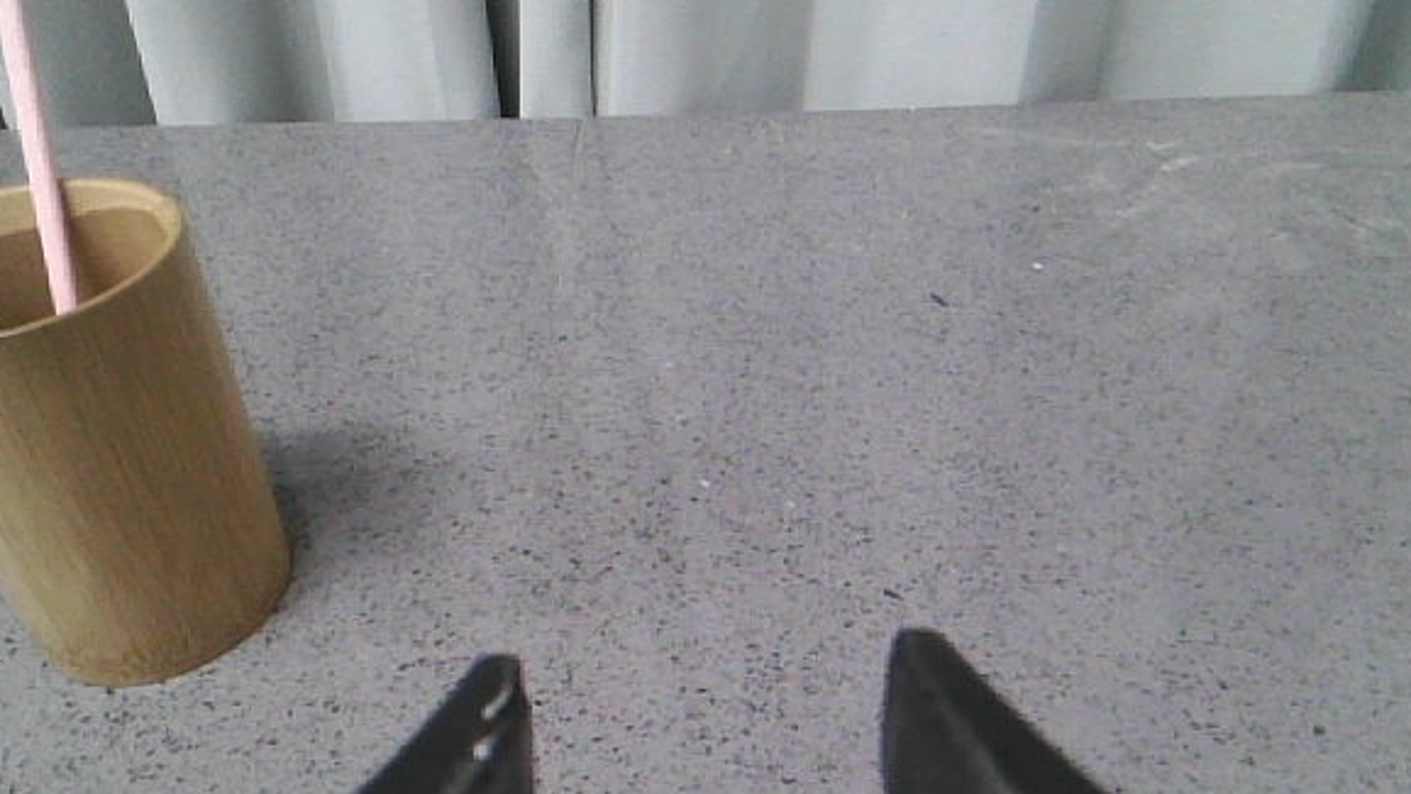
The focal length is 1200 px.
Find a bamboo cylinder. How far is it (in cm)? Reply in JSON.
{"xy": [89, 443], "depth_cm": 30.6}
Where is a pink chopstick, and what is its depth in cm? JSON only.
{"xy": [18, 18], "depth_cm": 32.1}
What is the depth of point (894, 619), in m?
0.378
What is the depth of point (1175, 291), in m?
0.517
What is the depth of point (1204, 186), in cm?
58.8
